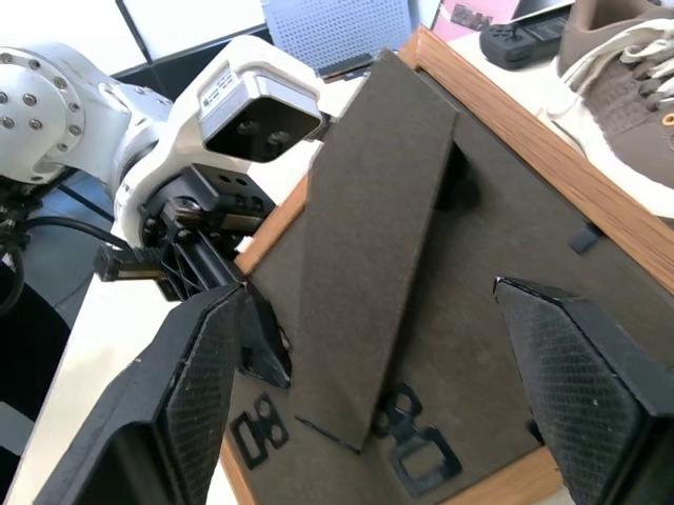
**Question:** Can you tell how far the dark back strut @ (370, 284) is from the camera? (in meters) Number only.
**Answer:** 0.135

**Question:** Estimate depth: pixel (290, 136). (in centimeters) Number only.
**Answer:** 18.3

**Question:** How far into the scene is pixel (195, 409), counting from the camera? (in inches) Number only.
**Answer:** 2.7

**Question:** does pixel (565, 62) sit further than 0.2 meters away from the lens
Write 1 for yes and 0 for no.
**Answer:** 1

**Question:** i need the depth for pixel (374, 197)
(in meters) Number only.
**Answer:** 0.133

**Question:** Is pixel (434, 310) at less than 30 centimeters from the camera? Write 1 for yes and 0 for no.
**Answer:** 1

